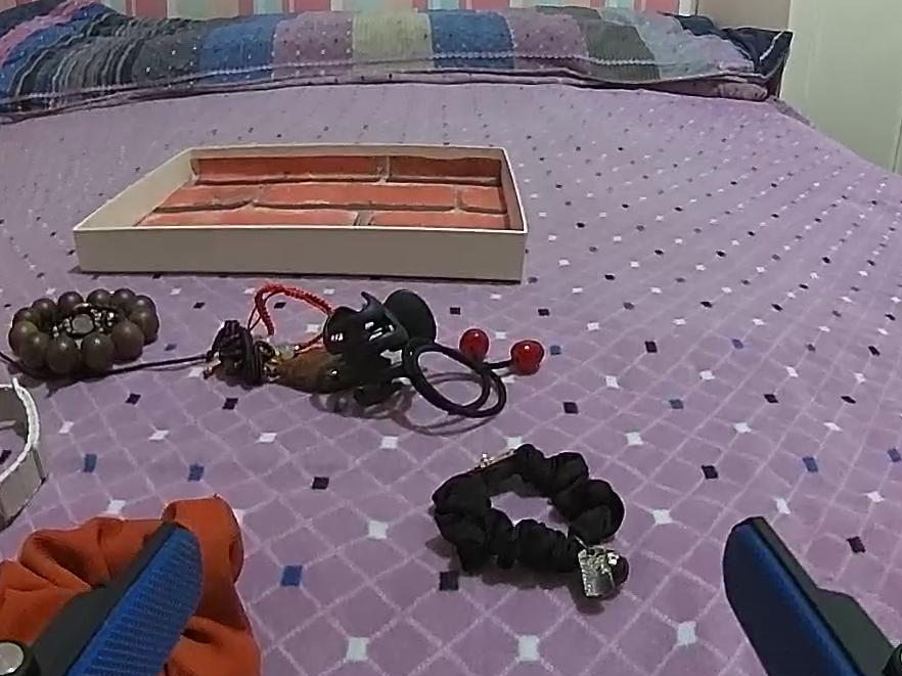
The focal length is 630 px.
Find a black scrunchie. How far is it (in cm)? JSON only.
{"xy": [484, 536], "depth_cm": 20.1}
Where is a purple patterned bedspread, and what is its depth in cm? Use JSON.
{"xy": [778, 332], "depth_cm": 34.9}
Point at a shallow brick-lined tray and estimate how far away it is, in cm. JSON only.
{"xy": [296, 185], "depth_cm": 58.9}
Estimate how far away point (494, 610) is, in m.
0.194
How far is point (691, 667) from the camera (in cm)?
17.4
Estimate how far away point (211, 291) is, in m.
0.393
